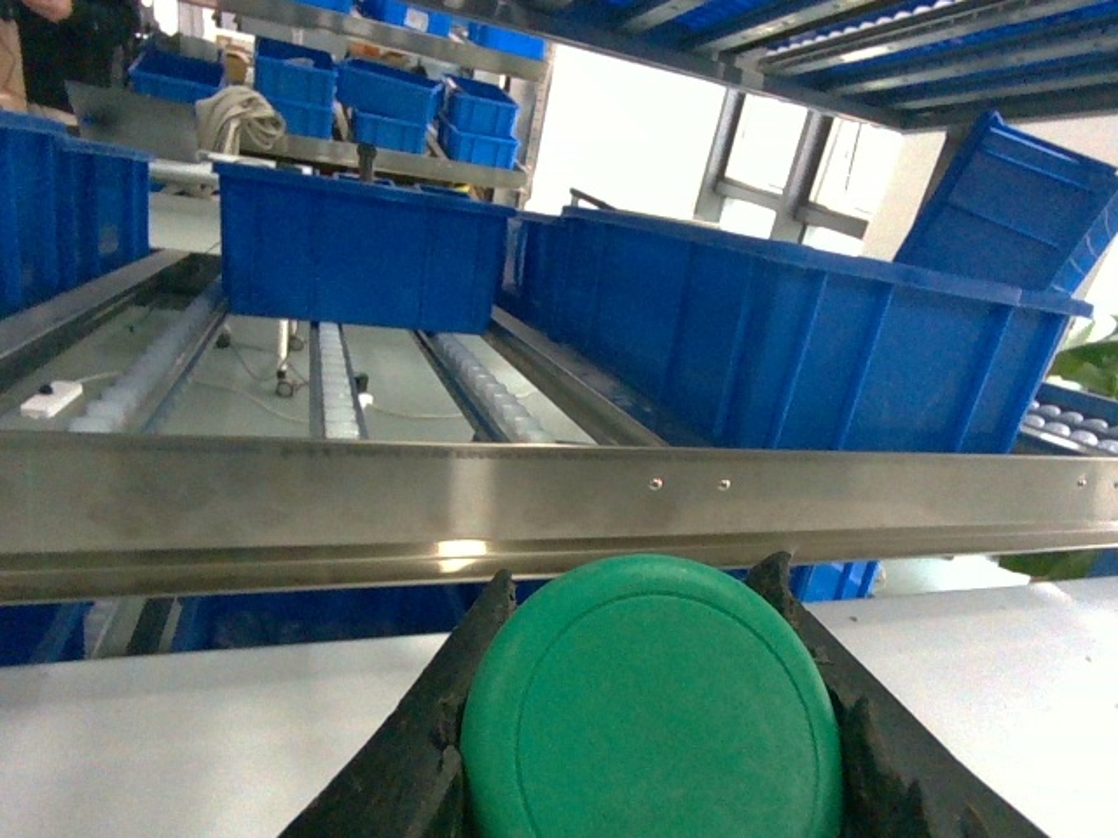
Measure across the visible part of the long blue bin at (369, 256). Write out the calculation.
Real size: about 31.0 cm
Edge pixels: (222, 237), (498, 273)
Size in pixels = sqrt((498 - 222)^2 + (273 - 237)^2) = 278 px
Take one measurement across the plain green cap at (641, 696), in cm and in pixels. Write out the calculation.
Real size: about 3.5 cm
Edge pixels: (470, 696), (827, 696)
Size in pixels = 827 - 470 = 357 px
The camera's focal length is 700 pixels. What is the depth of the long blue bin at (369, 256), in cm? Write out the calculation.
Depth = focal length * real size / size in pixels = 700 * 31.0 / 278 = 78.1 cm
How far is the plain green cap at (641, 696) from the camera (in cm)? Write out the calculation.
Depth = focal length * real size / size in pixels = 700 * 3.5 / 357 = 6.9 cm
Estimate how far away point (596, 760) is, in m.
0.07
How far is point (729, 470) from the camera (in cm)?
46.2
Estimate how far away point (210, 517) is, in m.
0.38
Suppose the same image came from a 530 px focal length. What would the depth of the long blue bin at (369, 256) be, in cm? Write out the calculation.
Depth = focal length * real size / size in pixels = 530 * 31.0 / 278 = 59.1 cm
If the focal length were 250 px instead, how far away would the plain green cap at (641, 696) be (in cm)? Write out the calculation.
Depth = focal length * real size / size in pixels = 250 * 3.5 / 357 = 2.5 cm
